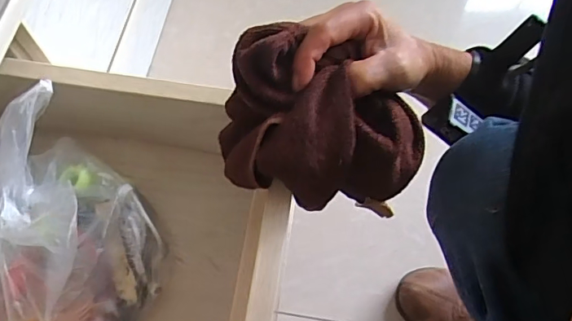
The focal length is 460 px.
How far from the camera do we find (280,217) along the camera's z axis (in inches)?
13.41

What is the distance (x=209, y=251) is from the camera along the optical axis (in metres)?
0.49

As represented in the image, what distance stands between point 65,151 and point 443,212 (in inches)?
13.89

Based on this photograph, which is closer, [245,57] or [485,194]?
[485,194]

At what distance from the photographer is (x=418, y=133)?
1.184 ft

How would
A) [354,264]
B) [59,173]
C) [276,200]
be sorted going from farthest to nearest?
[354,264] > [59,173] > [276,200]

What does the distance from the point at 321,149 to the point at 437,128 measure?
11.3cm

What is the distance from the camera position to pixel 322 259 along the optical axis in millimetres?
629

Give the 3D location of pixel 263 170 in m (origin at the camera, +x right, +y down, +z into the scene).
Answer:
(-0.015, 0.007, 0.320)

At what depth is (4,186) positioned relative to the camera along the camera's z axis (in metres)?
0.39

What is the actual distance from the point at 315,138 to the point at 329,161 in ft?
0.07

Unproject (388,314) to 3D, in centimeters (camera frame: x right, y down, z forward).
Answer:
(13.4, 20.1, 60.7)

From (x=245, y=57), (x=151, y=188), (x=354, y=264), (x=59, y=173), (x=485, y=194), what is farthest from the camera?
(x=354, y=264)

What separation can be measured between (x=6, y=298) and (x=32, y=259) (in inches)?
1.43

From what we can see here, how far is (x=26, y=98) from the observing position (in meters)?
0.38

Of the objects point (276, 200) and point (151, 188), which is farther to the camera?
point (151, 188)

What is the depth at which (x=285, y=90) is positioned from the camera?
324 millimetres

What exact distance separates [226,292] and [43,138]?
0.914ft

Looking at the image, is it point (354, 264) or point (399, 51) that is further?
point (354, 264)

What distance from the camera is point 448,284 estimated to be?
0.59 metres

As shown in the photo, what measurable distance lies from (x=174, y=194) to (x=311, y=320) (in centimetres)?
24.8

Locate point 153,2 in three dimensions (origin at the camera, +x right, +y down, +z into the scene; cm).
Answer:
(-21.8, -26.0, 76.4)

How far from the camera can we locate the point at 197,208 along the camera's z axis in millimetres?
506
